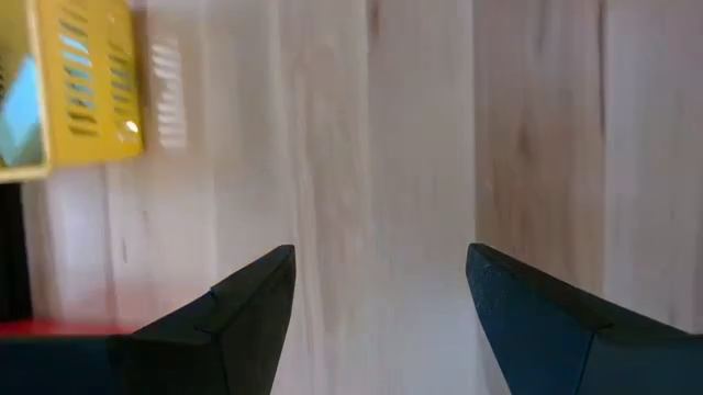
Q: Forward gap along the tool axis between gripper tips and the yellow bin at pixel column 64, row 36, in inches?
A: 3.4 in.
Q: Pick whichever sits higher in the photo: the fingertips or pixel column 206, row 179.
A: Pixel column 206, row 179.
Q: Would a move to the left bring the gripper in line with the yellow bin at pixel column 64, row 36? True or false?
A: True.
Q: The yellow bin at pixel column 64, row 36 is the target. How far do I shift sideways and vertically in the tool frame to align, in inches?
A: Left 5.8 in / up 2.8 in.
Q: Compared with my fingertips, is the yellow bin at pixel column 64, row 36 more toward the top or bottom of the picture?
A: Top.
